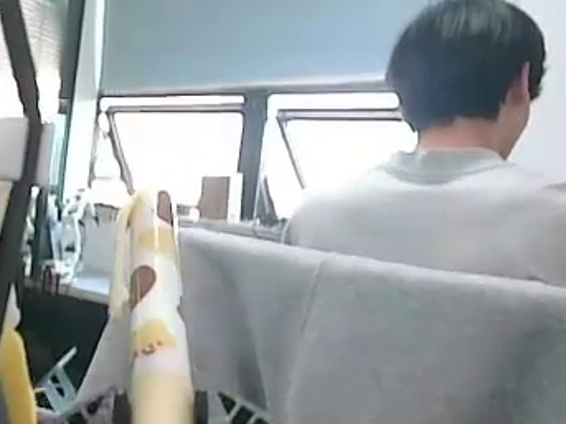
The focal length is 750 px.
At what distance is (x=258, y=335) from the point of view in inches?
22.56

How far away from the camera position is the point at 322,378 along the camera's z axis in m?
0.521

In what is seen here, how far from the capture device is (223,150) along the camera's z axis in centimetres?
264.4

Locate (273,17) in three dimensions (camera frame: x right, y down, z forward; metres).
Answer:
(-0.038, -0.661, 2.630)

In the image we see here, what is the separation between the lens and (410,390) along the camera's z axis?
493 mm

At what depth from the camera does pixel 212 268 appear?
2.005ft

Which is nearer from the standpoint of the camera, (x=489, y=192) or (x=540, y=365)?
(x=540, y=365)

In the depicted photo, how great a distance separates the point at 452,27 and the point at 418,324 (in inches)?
17.33

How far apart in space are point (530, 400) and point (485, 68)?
1.432 ft

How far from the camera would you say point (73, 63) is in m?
3.162

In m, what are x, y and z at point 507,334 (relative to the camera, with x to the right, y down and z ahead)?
(0.142, 0.078, 0.486)

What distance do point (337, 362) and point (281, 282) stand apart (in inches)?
3.33

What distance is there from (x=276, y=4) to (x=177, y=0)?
47.7 centimetres

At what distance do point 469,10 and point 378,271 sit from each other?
1.370 ft

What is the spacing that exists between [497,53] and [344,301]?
1.329 ft

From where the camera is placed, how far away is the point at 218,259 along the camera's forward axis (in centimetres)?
61.0

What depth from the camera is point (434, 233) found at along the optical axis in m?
0.693

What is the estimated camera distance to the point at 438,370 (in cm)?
49.0

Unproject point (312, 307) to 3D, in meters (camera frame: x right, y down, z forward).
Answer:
(0.022, 0.070, 0.546)
